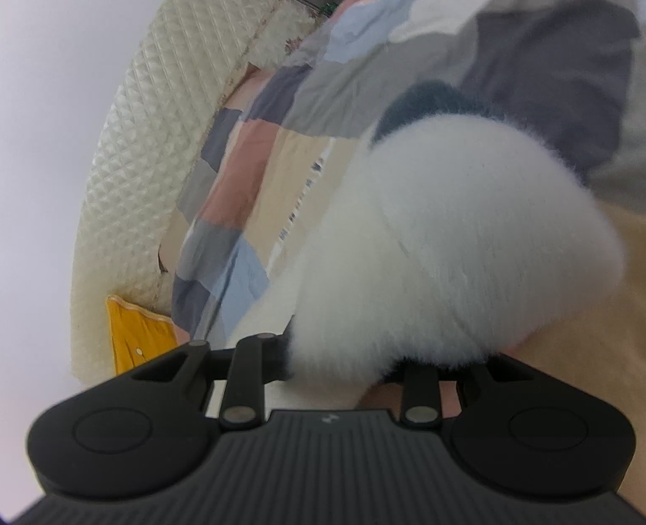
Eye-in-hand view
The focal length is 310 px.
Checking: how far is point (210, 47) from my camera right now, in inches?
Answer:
Estimated at 29.2 inches.
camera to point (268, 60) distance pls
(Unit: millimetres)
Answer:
Somewhere near 804 millimetres.
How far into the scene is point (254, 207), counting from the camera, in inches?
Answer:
I'd say 24.3 inches.
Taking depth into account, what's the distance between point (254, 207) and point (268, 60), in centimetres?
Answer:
Best guess: 54.7 centimetres.
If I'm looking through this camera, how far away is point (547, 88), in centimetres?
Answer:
The camera is 13.9 centimetres from point (547, 88).
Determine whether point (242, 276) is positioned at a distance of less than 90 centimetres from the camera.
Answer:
Yep
